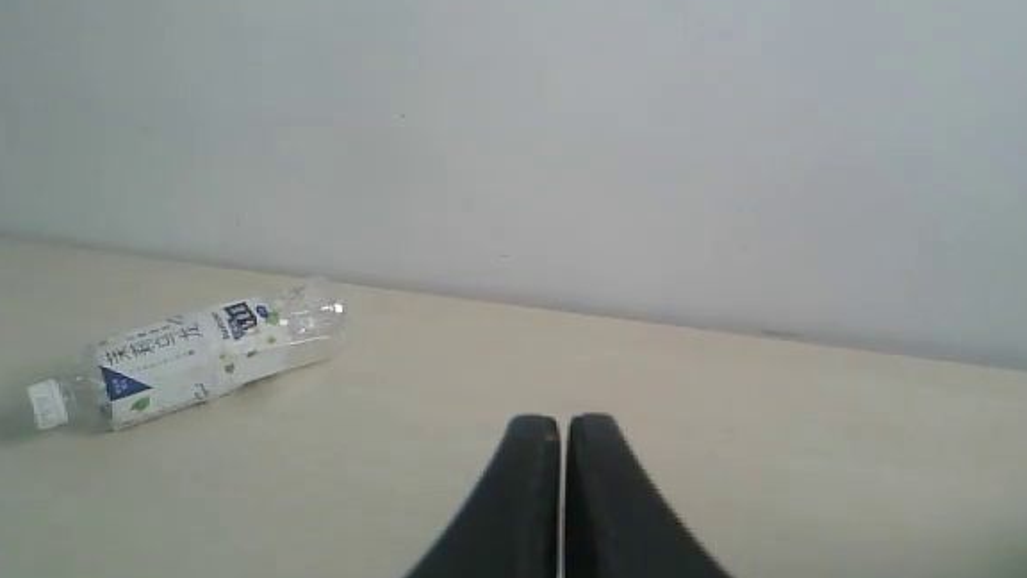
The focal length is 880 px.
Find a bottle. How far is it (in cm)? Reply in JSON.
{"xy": [188, 359], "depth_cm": 60.8}
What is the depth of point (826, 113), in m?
0.696
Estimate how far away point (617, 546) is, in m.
0.083
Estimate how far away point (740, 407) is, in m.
0.687
